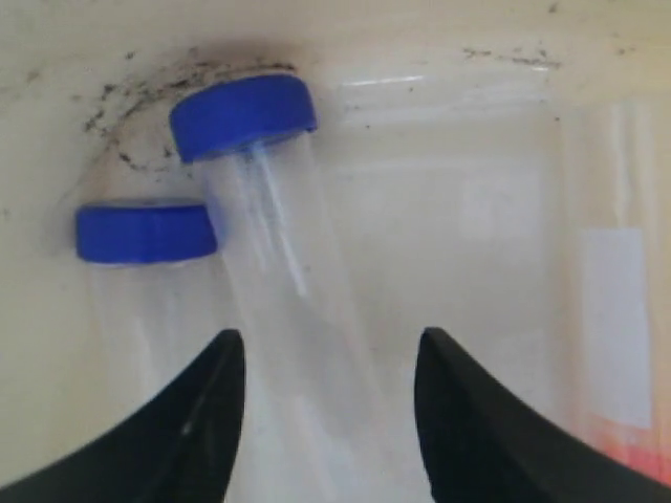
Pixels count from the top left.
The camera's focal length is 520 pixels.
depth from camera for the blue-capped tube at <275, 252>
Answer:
Depth: 0.150 metres.
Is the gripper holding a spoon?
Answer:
No, there is no spoon in the gripper.
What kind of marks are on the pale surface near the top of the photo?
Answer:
Dark specks and smudges
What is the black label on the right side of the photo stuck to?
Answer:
The label is white, not black
